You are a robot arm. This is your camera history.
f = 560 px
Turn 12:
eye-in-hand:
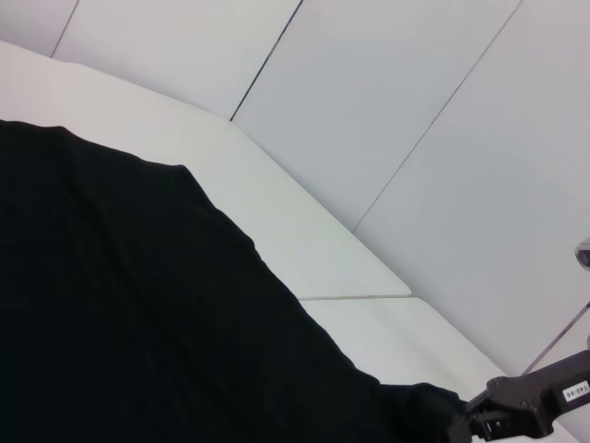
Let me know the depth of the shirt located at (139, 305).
47.8 centimetres

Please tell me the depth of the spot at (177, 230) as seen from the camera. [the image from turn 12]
63.2 centimetres

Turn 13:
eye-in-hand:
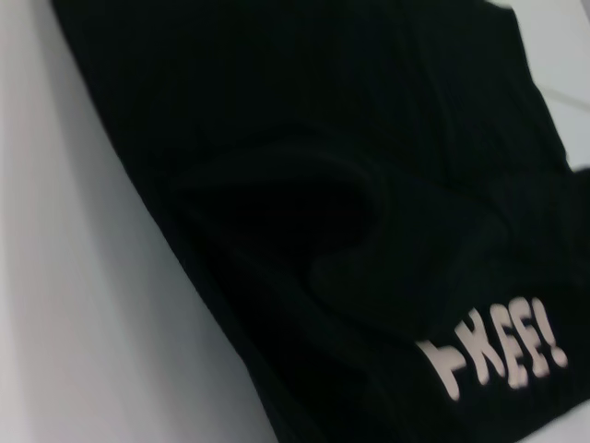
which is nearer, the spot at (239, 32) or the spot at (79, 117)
The spot at (79, 117)

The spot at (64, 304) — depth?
20.9 centimetres

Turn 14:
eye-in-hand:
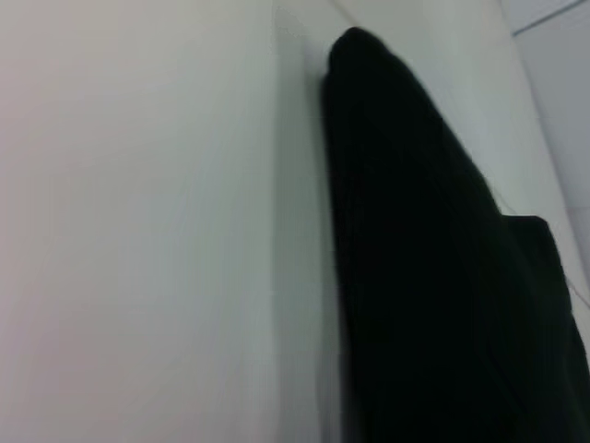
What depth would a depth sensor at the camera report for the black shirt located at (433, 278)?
21.0 centimetres

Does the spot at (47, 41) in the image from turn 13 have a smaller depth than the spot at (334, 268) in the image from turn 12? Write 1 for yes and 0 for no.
1

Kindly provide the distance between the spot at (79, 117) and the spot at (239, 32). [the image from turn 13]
12.6 centimetres

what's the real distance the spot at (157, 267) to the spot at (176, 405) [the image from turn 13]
5.7 centimetres

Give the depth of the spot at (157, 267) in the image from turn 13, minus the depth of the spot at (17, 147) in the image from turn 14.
10.5 centimetres

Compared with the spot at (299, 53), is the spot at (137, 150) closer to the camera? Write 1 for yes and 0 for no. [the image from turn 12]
1

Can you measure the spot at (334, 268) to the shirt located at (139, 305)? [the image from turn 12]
42.2 centimetres

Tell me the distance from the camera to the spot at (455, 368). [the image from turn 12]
79.8 centimetres

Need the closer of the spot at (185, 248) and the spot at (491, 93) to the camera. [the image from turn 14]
The spot at (185, 248)

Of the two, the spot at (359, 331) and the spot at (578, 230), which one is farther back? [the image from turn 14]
The spot at (578, 230)

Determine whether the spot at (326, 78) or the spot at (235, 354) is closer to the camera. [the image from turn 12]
The spot at (235, 354)

